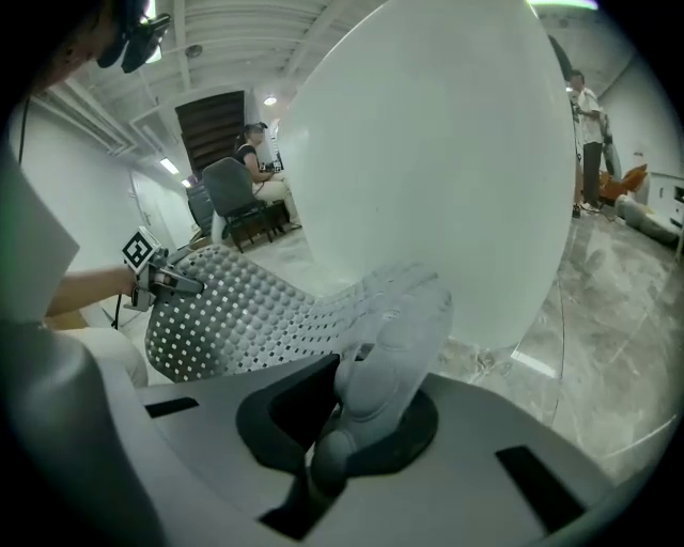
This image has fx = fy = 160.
the point at (273, 180) depth beyond the point at (469, 327) (mm):
1132
the point at (210, 174) depth beyond the point at (283, 274) (mm):
219
the point at (202, 216) depth beyond the point at (464, 352) (mm):
1618
viewer distance to the point at (245, 255) (mm):
1259
line length the point at (273, 180) to the point at (245, 255) (mm):
778
